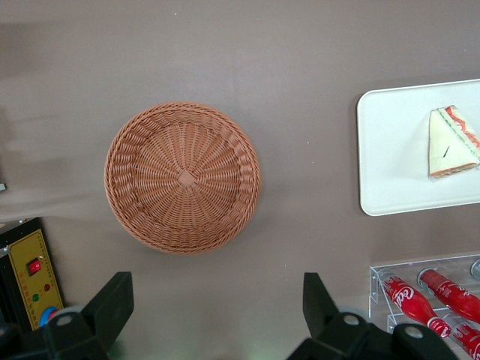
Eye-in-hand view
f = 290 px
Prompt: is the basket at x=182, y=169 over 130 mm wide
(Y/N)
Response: Y

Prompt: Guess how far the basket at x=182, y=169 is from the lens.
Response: About 588 mm

